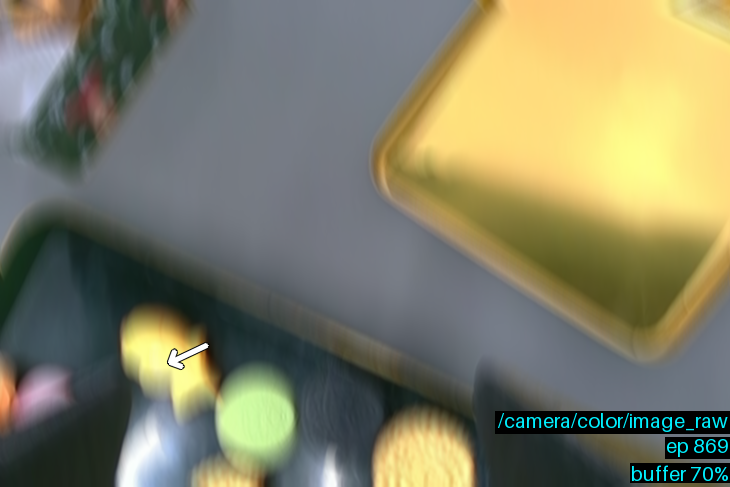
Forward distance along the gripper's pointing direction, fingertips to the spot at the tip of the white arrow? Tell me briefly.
Close to 9.5 cm.
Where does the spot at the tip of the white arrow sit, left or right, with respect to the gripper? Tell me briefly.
left
